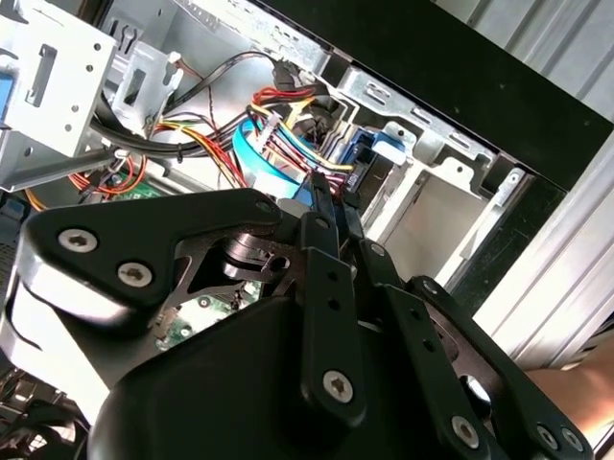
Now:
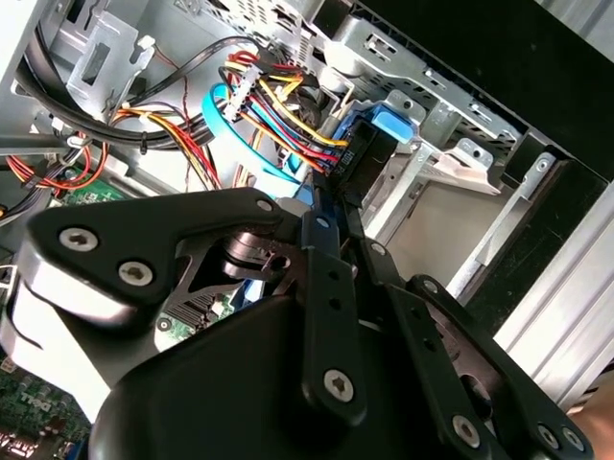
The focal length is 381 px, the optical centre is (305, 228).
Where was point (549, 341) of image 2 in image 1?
[546, 307]
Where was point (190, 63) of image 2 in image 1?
[213, 74]
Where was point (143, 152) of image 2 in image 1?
[179, 161]
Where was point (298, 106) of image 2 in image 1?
[311, 116]
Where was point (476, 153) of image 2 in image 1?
[459, 169]
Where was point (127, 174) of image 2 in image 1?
[164, 175]
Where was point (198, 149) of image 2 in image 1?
[225, 156]
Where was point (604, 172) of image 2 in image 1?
[564, 184]
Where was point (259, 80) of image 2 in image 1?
[279, 122]
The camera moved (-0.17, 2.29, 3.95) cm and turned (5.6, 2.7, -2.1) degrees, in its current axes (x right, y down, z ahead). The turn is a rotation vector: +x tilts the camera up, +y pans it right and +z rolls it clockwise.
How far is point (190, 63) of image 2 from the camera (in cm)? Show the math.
Same point in image 1: (213, 74)
Lens distortion: small
Corrected for the turn = (213, 74) rotated by (-5.6, -2.7, 2.1) degrees = (202, 111)
Parallax in y = 111 - 63 = 48 px
Pixels from centre = 111 - 228 = -117 px
Depth = (focal length * move down - pixels from centre * move ahead) / parallax = (381 * 2.29 - (-117) * 3.95) / 48 = (872.49 - (-462.15)) / 48 = 1334.64 / 48 = 27.8 cm
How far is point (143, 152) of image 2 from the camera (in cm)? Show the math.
Same point in image 1: (179, 161)
Lens distortion: small
Corrected for the turn = (179, 161) rotated by (-5.6, -2.7, 2.1) degrees = (162, 193)
Parallax in y = 193 - 152 = 41 px
Pixels from centre = 193 - 228 = -35 px
Depth = (focal length * move down - pixels from centre * move ahead) / parallax = (381 * 2.29 - (-35) * 3.95) / 41 = (872.49 - (-138.25)) / 41 = 1010.74 / 41 = 24.7 cm
